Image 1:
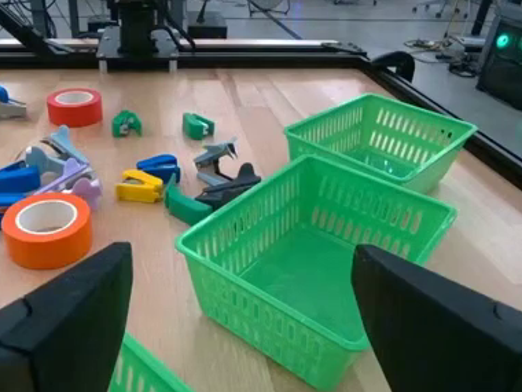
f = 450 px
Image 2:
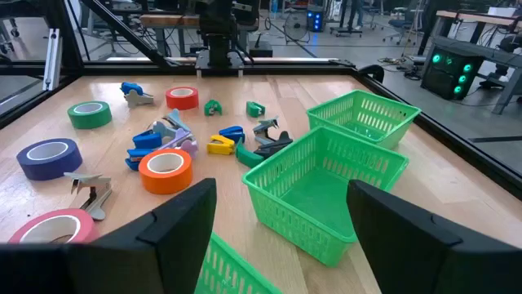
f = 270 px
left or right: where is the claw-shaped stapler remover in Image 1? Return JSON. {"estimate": "left"}
